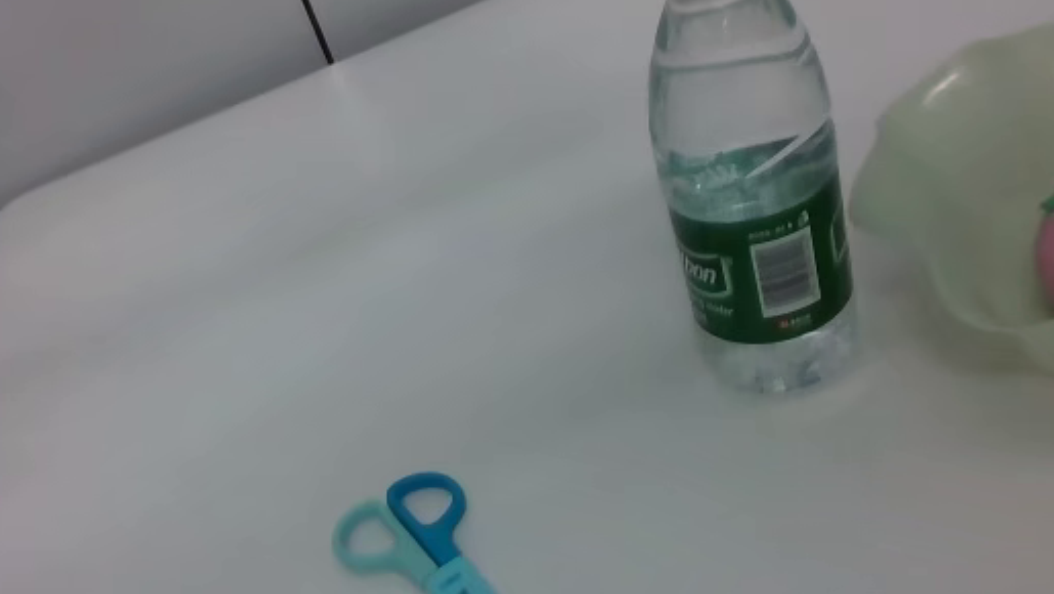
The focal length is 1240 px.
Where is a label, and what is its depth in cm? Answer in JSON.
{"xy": [768, 277], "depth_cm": 42.3}
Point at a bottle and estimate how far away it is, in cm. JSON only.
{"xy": [741, 128], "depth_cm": 39.5}
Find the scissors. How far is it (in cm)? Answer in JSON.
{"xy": [422, 554], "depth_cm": 44.4}
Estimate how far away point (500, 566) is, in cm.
43.8
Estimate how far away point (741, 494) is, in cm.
43.1
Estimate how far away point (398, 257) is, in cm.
61.3
